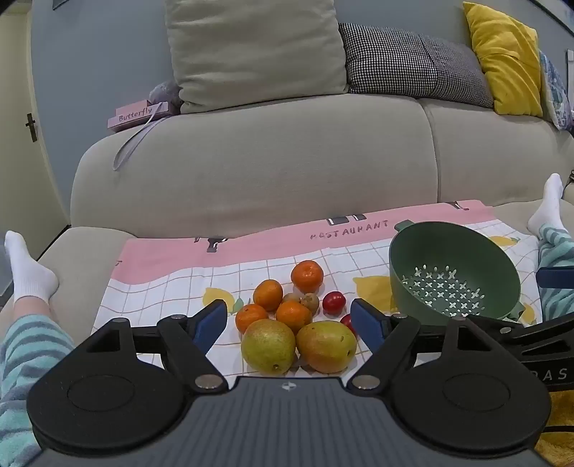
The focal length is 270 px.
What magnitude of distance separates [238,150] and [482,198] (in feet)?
2.19

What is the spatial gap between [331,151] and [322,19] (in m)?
0.36

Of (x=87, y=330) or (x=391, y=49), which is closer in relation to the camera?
(x=87, y=330)

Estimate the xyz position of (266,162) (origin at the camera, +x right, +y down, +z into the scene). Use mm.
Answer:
(-48, -167, 558)

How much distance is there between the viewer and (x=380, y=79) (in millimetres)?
565

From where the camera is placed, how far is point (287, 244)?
0.51 m

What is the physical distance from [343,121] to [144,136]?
47.2 cm

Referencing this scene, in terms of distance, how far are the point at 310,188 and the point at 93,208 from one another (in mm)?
547

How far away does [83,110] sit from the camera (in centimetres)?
59.1

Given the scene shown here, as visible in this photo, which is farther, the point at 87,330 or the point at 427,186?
the point at 427,186

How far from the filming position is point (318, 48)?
0.52 metres

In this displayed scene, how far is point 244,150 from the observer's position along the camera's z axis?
552 millimetres

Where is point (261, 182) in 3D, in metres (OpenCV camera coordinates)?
(-0.058, -0.124, 0.566)

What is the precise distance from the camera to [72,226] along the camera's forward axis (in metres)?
0.57

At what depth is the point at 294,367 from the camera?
0.29m

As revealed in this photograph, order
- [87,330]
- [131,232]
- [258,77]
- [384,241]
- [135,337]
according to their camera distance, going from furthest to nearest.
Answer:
[131,232]
[258,77]
[384,241]
[87,330]
[135,337]

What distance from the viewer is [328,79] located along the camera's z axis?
1.862ft

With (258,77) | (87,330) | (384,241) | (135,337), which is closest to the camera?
(135,337)

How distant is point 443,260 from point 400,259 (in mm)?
94

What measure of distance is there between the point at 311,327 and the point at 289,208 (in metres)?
0.34

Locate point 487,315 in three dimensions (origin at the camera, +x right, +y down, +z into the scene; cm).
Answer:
(28.6, 10.7, 29.5)

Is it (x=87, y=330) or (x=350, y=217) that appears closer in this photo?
(x=87, y=330)

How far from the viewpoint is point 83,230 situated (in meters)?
0.53
